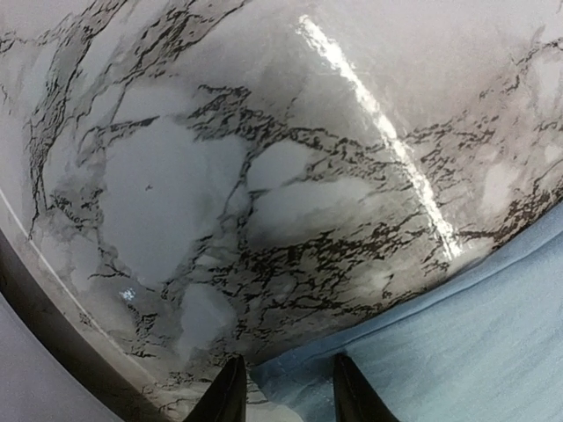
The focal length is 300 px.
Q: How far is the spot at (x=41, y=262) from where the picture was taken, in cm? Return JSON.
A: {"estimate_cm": 9.5}
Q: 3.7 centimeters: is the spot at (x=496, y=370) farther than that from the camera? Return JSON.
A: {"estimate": true}
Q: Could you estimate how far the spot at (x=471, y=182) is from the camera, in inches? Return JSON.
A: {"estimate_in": 2.7}
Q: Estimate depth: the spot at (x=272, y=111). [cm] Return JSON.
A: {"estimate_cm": 6.8}
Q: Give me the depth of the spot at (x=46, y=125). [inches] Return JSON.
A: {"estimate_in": 2.9}
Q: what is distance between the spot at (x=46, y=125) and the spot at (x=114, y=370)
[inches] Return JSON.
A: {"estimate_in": 4.4}
